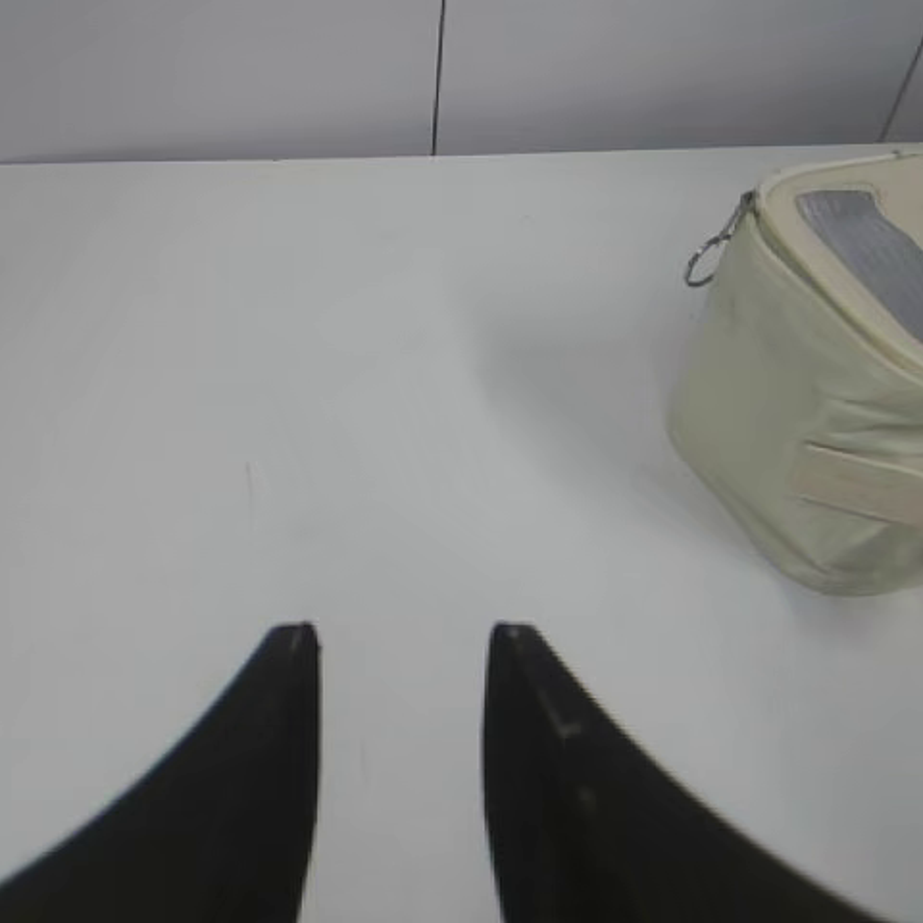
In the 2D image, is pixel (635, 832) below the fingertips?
Yes.
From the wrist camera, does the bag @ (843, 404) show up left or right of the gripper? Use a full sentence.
The bag @ (843, 404) lies to the gripper's right.
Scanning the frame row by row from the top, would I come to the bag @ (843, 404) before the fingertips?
Yes.
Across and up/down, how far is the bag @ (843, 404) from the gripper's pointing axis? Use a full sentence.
Aligning the claw with the bag @ (843, 404) in the gripper frame takes 163 mm to the right and 38 mm down.
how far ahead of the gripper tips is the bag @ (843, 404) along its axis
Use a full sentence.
The approach-axis offset between the TCP and the bag @ (843, 404) is 229 mm.
